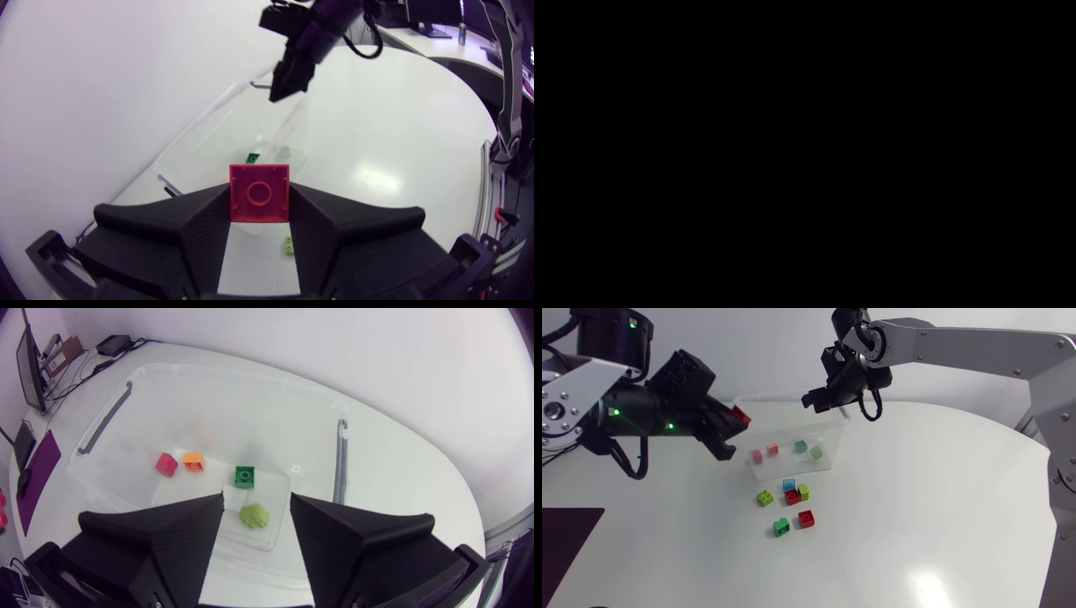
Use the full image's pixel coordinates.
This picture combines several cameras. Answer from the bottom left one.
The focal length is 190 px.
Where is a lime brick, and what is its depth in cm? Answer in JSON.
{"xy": [254, 514], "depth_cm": 26.0}
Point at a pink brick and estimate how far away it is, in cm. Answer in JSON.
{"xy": [165, 463], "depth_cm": 29.4}
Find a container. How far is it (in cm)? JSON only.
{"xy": [249, 383], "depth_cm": 20.5}
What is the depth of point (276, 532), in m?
0.275
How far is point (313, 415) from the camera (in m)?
0.211
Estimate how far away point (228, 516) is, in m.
0.286
